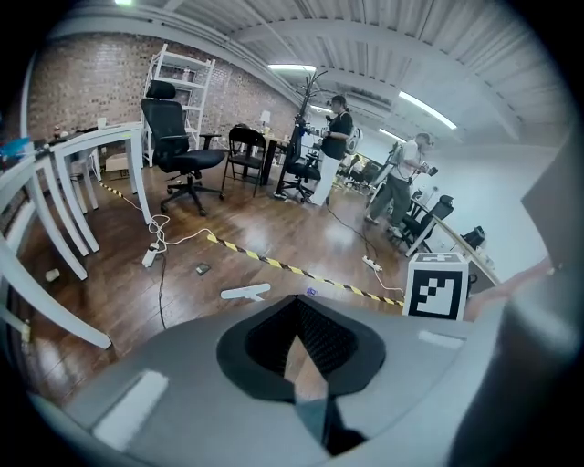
From the lens, the point at <329, 212> is about 6.9 feet away.
The range from the camera to the point at <377, 120> is 13.0 feet.
The z-distance from the camera to the point at <326, 207> is 7.3 feet.
Checking the point at <273, 222> against the point at <383, 171>, the farther from the camera turns out to be the point at <383, 171>.
Measured from the camera, the point at <314, 207> is 6.8 feet away.
As the crow flies, the point at <273, 222> to the point at <329, 212> is 3.4 feet.
